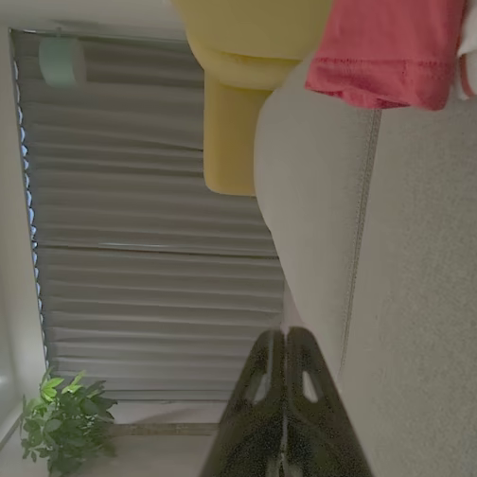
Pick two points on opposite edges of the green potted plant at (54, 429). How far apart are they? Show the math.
Real size ≈ 62.7 cm
Opposite edges: (21, 428), (109, 431)
Size in pixels = √((109 − 21)² + (431 − 428)²) = 88 px
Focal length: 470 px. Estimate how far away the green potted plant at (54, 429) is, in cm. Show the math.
Distance = focal length × real size / size in pixels = 470 × 62.7 / 88 = 334.9 cm
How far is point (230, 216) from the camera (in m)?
3.814
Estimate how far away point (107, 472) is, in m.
3.412
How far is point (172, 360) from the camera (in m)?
4.225
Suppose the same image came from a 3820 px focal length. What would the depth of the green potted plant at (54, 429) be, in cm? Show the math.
Distance = focal length × real size / size in pixels = 3820 × 62.7 / 88 = 2721.8 cm
